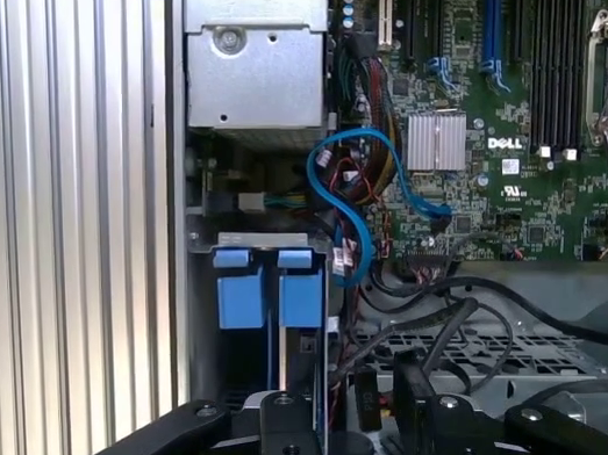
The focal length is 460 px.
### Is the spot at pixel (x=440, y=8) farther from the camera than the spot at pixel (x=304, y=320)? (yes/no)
Yes.

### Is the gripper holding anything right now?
I can't tell for sure, because the gripper's tips overlap the dark parts and cables at the bottom of the picture.

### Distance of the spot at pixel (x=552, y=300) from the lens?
37.2 centimeters.

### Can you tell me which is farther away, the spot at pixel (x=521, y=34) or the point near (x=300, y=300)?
The spot at pixel (x=521, y=34).

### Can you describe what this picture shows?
A black robot gripper is positioned over the inside of an open computer, with a green circuit board, several cables and blue plastic parts in view, next to a ridged metal panel on the left.

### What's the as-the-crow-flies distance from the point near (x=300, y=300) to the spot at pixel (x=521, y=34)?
26.9 centimeters.

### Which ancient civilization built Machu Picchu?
The Inca

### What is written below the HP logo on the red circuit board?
The circuit board is green, and the logo on it says DELL, not HP.

